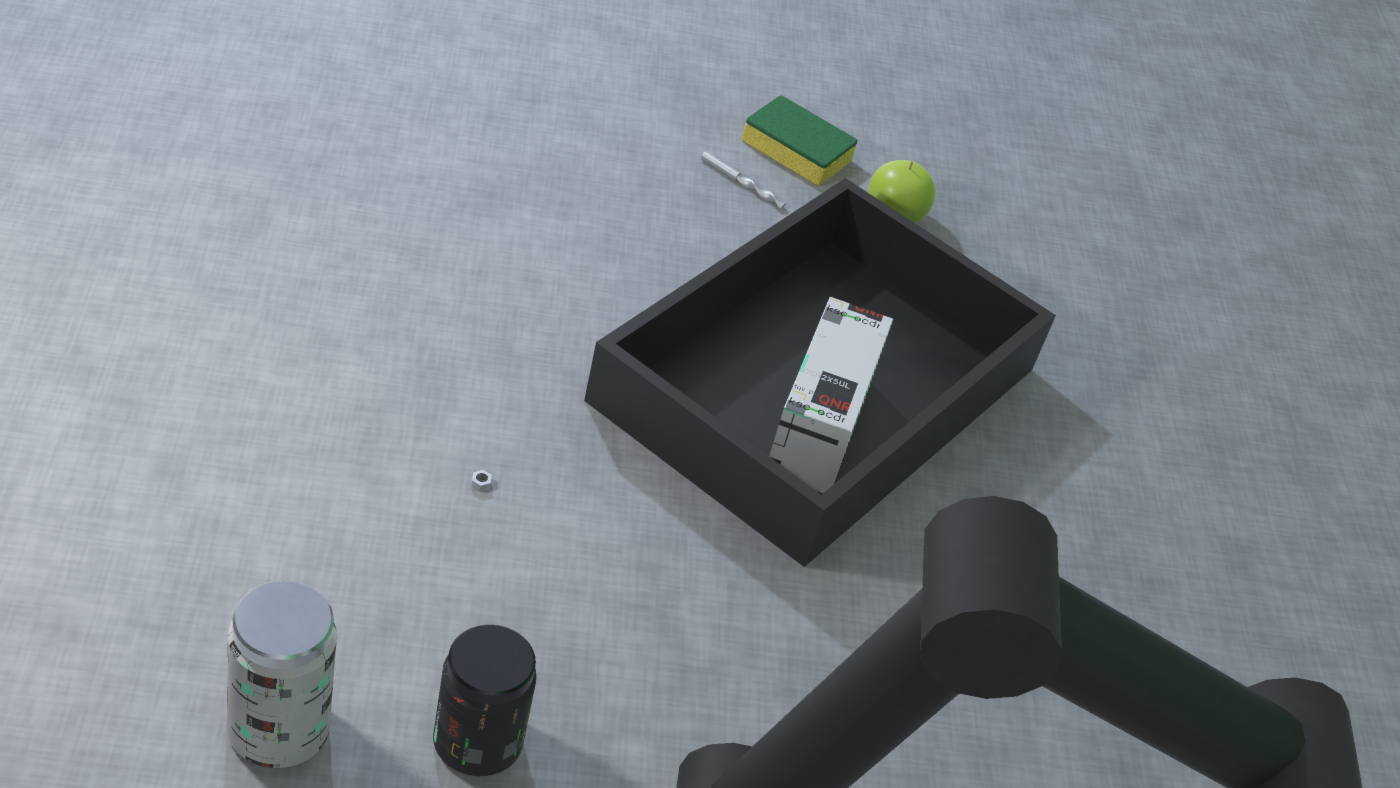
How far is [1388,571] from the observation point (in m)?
1.733

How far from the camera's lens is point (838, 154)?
198.4 cm

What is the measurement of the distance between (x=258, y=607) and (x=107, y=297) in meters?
0.499

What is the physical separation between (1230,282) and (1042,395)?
0.325m

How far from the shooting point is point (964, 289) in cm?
183.2

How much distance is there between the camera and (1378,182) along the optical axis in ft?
7.202

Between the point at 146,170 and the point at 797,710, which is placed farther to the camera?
the point at 146,170

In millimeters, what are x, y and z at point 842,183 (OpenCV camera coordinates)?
(144, -213, 1874)

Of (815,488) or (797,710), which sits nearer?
(797,710)

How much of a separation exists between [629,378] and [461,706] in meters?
0.400

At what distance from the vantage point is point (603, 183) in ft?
6.311

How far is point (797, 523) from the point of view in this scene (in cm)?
158.1

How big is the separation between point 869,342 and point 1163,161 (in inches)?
24.84

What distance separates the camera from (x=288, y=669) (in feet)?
4.220

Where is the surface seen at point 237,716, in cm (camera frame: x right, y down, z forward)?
(-33.3, 23.2, 133.4)

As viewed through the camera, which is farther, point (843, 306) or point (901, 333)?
point (901, 333)

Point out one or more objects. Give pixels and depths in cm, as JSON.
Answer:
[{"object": "sponge", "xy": [799, 140], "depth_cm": 198.9}]

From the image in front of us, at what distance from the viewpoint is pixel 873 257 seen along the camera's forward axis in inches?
74.44
